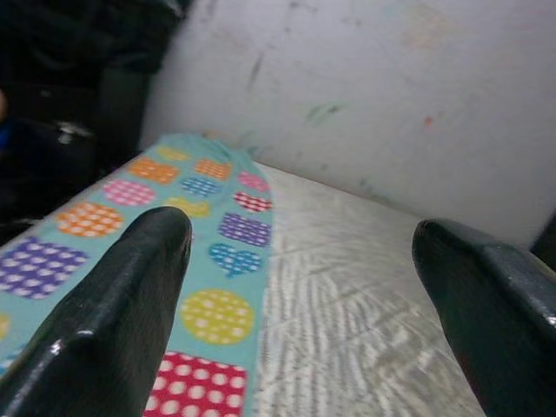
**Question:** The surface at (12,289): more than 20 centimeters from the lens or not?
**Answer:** Yep

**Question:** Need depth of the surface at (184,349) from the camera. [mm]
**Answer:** 543 millimeters

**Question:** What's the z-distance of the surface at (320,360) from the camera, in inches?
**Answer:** 24 inches

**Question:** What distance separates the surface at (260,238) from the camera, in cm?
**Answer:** 92 centimeters

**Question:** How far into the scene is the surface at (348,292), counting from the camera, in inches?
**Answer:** 33 inches

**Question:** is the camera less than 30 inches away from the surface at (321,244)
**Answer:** Nope

